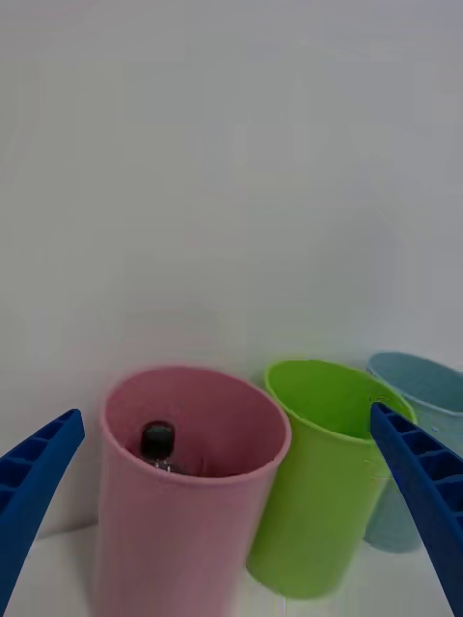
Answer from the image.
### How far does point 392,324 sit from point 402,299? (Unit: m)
Straight line: 0.041 metres.

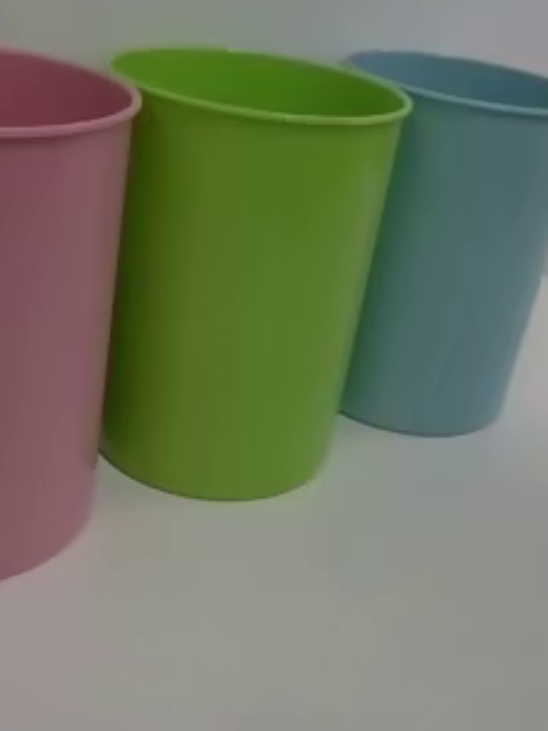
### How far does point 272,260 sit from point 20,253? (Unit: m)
Straight line: 0.141 metres.

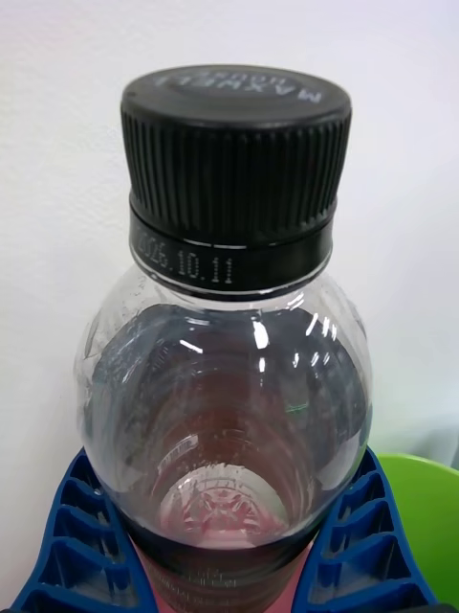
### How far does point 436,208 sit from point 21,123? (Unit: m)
Straight line: 0.287 metres.

